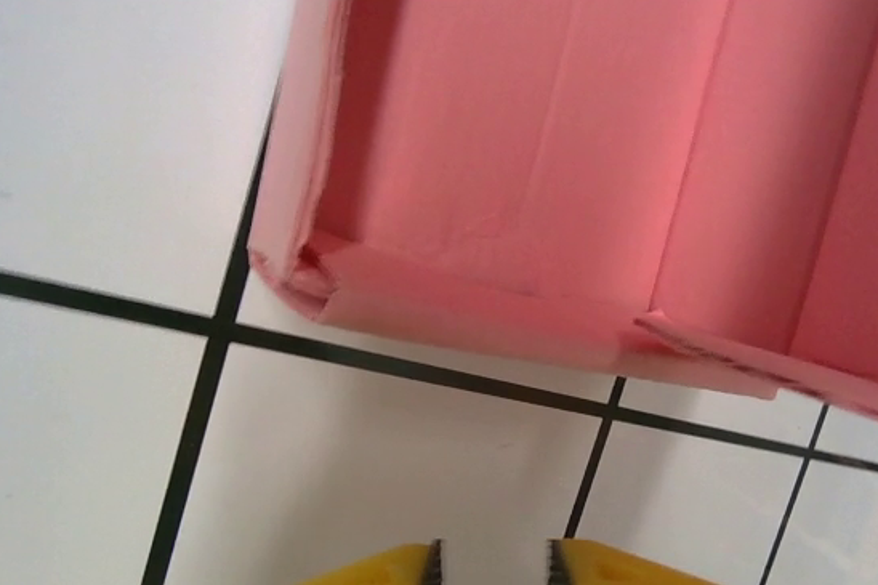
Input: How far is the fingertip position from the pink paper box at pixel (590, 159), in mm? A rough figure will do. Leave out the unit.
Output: 94
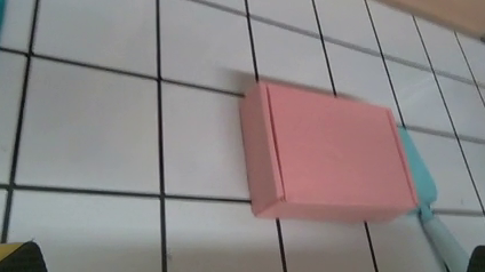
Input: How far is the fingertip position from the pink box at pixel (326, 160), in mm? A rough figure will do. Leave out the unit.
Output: 287
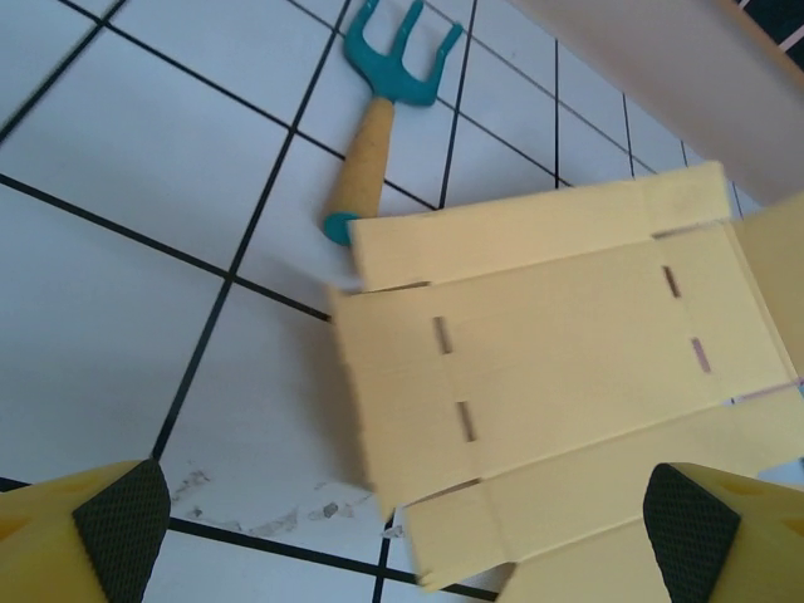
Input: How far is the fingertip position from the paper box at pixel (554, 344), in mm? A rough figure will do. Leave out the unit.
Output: 190
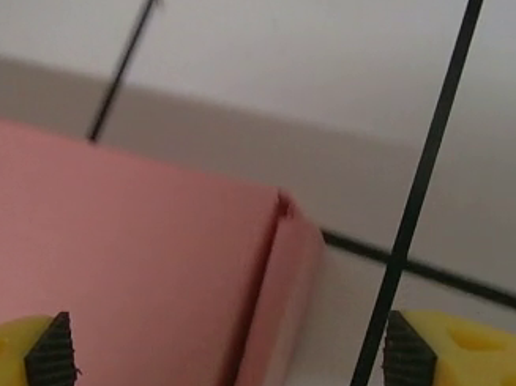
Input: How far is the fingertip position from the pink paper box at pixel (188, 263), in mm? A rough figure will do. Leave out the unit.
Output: 37
